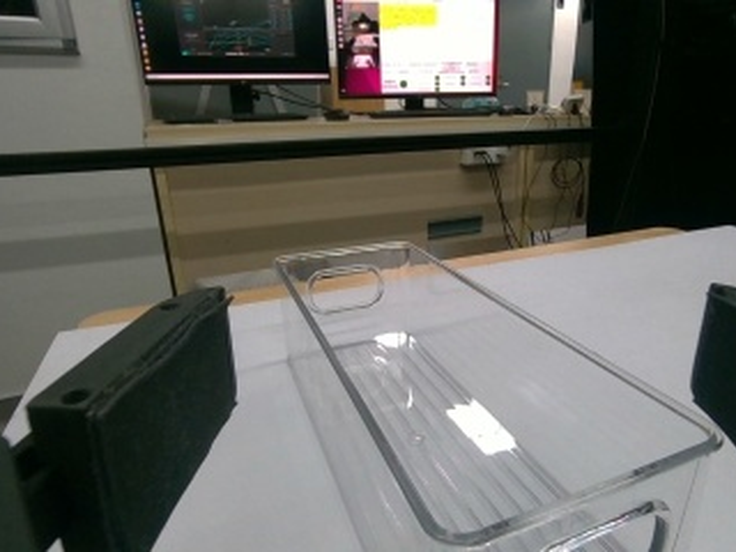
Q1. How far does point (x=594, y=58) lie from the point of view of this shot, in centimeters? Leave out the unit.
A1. 142.5

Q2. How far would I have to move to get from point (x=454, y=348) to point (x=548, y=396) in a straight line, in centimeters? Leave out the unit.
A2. 8.8

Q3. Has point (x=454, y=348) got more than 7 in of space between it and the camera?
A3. yes

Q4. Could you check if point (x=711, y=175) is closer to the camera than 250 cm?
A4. yes

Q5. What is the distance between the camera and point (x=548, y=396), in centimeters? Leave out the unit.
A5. 22.4

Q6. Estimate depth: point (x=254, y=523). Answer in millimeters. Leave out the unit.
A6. 228

